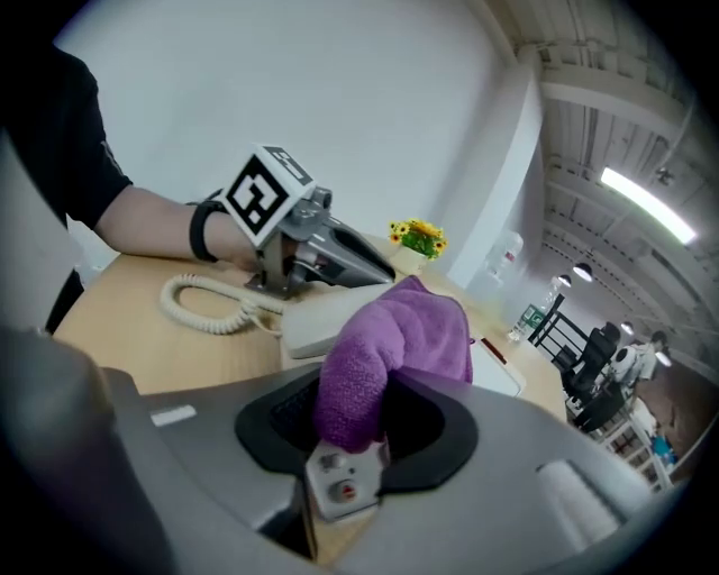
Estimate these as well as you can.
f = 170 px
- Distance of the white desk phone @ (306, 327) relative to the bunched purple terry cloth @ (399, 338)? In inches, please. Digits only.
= 2.8
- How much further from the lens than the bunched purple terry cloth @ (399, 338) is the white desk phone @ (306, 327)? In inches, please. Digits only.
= 0.9
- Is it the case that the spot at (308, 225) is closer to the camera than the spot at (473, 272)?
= yes
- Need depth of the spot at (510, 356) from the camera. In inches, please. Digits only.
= 12.6
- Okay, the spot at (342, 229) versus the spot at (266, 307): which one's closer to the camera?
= spot at (266, 307)
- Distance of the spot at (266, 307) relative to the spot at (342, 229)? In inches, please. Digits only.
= 5.0
